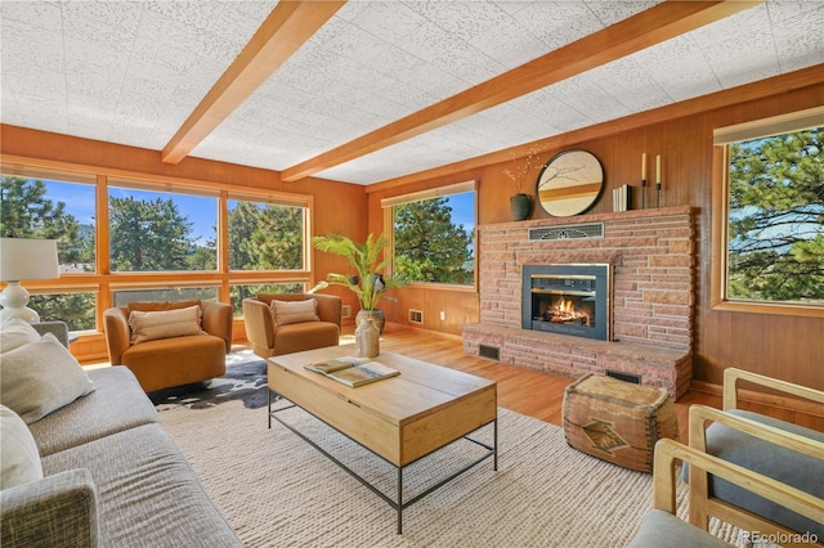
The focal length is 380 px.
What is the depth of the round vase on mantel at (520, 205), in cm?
437.5
